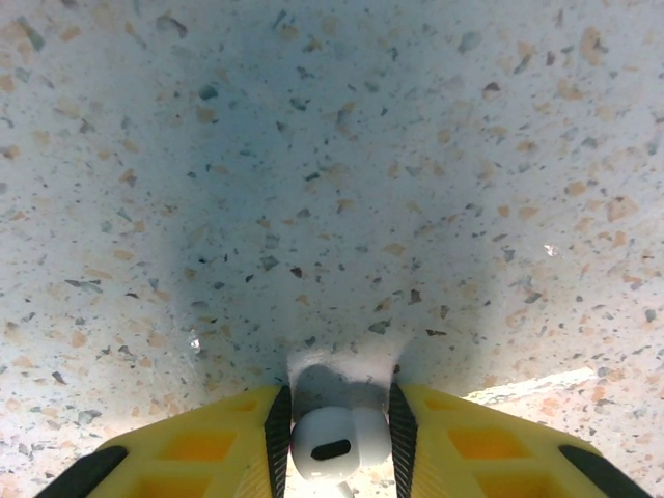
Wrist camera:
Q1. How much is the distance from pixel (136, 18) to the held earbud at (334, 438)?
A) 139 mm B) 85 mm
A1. B) 85 mm

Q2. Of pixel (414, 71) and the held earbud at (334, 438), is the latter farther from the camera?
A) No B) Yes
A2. B) Yes

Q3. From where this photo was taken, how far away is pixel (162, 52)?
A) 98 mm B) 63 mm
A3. B) 63 mm

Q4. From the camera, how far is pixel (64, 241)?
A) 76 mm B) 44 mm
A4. A) 76 mm

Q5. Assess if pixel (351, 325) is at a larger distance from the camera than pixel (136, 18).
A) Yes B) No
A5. A) Yes

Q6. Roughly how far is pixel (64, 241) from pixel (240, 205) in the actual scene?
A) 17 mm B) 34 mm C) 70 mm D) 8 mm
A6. B) 34 mm

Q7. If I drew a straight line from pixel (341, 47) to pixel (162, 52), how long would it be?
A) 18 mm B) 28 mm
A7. B) 28 mm

